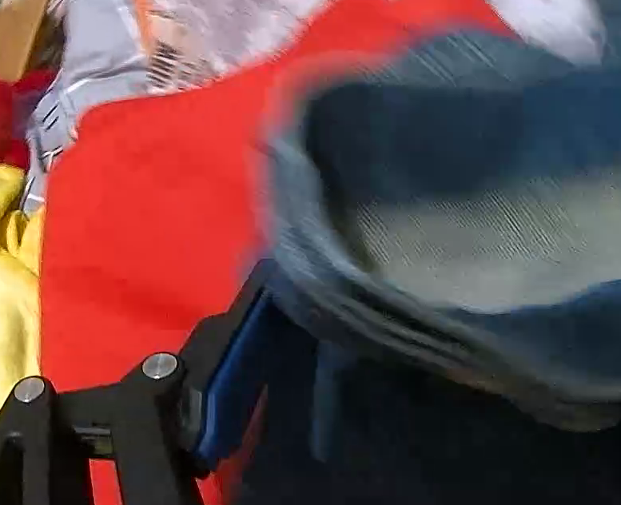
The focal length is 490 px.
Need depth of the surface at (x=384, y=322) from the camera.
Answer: 0.082 m
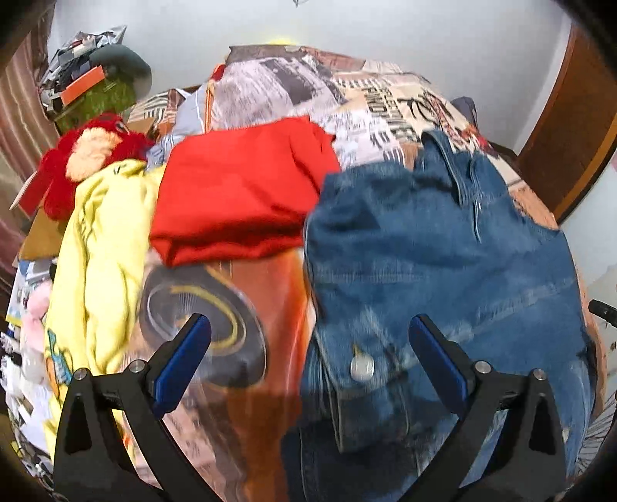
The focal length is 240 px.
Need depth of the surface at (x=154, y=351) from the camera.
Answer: 0.167 m
